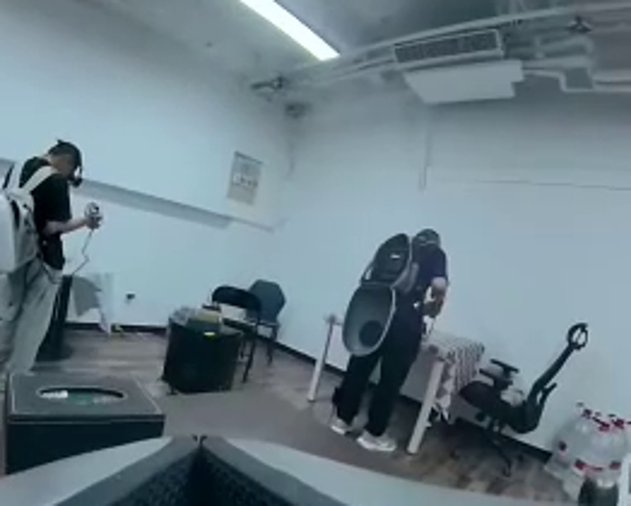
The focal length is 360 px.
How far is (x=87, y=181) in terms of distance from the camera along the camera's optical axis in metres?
3.009

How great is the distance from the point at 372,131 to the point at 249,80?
1.612 metres

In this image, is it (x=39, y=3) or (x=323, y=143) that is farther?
(x=323, y=143)

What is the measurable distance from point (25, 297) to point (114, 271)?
1698 mm

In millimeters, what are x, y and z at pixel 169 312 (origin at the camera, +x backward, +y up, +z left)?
(-3915, -696, 1640)

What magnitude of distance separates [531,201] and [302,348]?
2858 mm

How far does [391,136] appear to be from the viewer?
13.829 ft

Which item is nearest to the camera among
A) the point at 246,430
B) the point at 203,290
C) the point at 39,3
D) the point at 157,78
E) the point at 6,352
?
the point at 246,430

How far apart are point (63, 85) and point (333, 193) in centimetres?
322.2

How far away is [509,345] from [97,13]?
4983mm

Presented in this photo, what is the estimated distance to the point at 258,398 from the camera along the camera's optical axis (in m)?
0.909

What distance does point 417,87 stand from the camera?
11.485ft

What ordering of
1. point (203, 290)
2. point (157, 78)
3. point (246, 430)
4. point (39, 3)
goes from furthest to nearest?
1. point (203, 290)
2. point (157, 78)
3. point (39, 3)
4. point (246, 430)

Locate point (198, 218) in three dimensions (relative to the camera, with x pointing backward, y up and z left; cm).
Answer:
(-405.6, 41.3, 132.9)

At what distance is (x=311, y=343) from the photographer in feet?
14.199

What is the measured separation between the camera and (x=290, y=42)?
378.6 cm

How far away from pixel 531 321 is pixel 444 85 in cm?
221.3

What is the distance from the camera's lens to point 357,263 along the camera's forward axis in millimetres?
4207

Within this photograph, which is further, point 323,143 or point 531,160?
point 323,143

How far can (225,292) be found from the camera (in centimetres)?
317.2

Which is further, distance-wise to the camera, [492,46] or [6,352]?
[492,46]

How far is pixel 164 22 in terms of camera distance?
313.2cm

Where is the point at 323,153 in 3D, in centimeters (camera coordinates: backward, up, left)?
(-467.9, 126.9, -13.7)
